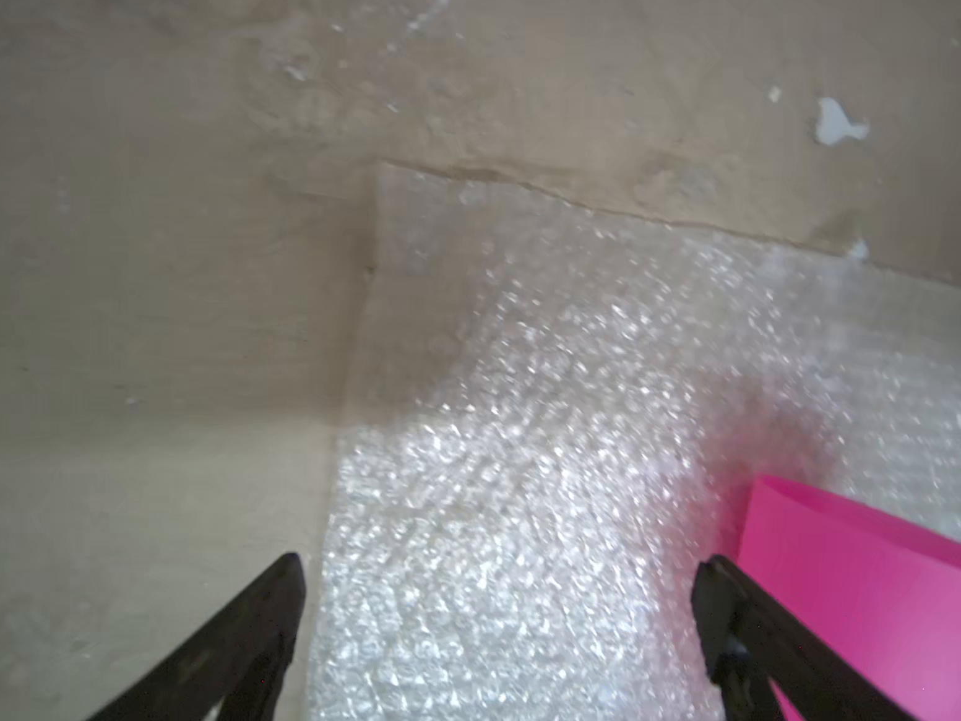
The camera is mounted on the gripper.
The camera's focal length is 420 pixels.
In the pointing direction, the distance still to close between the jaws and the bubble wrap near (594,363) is 9.7 cm.
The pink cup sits 12.4 cm from the camera.
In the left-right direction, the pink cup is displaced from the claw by 12.8 cm to the right.
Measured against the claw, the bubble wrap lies right.
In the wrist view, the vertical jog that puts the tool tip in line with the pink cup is 3.5 cm down.
